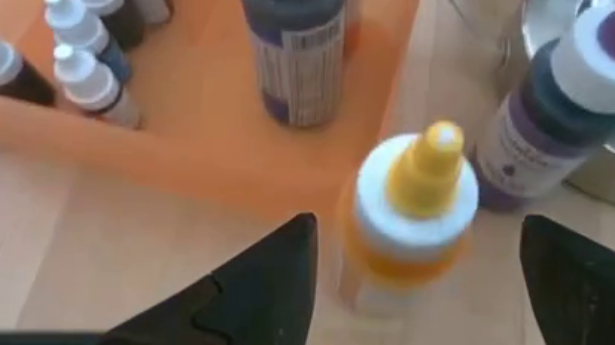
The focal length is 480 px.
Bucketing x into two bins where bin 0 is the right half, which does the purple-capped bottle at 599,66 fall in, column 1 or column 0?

column 0

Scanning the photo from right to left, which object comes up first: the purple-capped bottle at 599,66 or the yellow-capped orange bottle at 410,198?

the purple-capped bottle

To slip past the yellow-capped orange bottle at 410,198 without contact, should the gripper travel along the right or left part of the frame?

left

